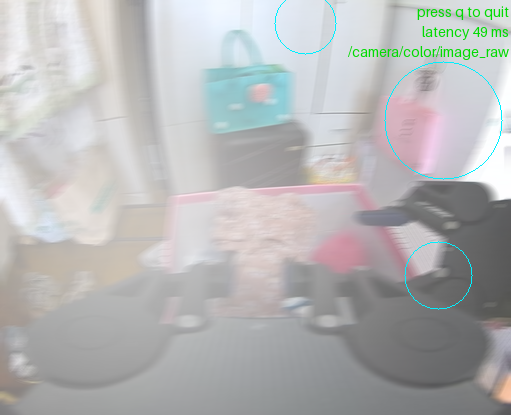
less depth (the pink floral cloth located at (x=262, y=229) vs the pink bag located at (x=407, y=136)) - the pink floral cloth
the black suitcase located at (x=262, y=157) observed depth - 85.7 cm
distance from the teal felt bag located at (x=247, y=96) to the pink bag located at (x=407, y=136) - 66.9 cm
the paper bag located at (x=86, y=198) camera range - 75.0 cm
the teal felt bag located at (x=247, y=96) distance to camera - 73.7 cm
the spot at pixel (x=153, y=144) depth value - 116.3 cm
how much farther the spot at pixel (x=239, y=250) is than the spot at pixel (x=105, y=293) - 7.0 cm
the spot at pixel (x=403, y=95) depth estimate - 88.0 cm
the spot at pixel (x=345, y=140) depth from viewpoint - 123.6 cm
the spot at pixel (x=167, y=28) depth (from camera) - 64.2 cm
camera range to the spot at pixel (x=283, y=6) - 69.1 cm
